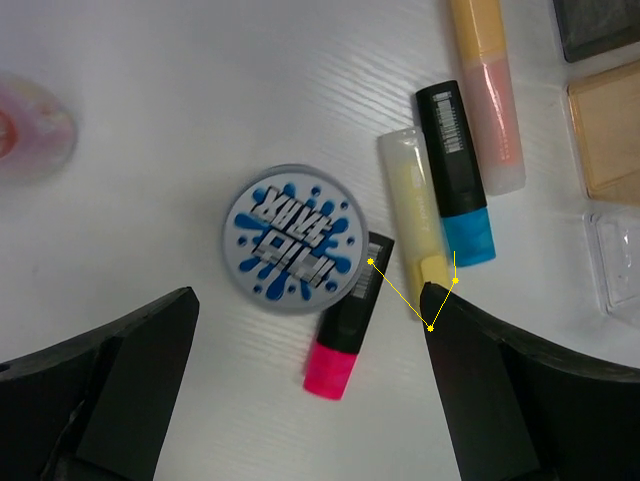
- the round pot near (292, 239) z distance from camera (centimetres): 16
